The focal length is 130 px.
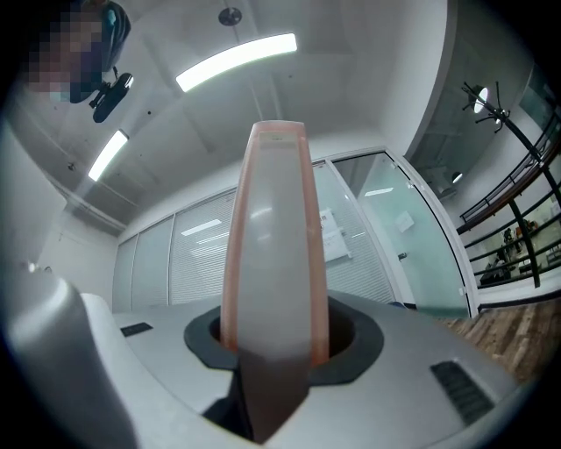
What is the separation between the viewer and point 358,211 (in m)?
1.11

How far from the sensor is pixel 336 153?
1492mm

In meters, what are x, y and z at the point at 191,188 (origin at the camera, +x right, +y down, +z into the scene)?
(-1.388, -0.516, 1.752)

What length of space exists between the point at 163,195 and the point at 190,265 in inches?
64.28

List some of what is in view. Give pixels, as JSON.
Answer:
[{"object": "folder", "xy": [273, 245]}]

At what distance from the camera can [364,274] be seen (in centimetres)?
89.5

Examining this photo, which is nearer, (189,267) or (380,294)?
(380,294)

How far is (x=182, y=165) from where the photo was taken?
191.2 cm

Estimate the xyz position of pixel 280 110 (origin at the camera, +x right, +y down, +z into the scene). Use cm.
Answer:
(-4.2, -164.9, 161.1)

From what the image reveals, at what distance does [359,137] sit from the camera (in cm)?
157.3

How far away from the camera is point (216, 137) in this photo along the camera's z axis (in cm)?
175.7

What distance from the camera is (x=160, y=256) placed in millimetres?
1373

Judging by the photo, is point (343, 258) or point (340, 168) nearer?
point (343, 258)

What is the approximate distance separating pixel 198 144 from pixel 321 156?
1926 mm

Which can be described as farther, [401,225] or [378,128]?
[378,128]

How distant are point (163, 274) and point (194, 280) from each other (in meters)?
0.58

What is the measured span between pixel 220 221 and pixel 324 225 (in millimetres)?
1089

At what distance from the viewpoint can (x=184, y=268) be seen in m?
1.22
